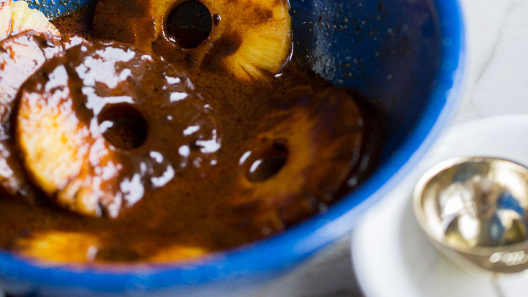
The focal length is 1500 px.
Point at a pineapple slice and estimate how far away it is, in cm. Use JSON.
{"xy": [110, 127], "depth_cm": 57.6}
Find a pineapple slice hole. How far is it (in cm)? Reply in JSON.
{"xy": [189, 23], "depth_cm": 62.3}
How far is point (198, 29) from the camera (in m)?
0.623
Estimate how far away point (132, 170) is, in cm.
55.8
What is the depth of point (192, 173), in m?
0.565
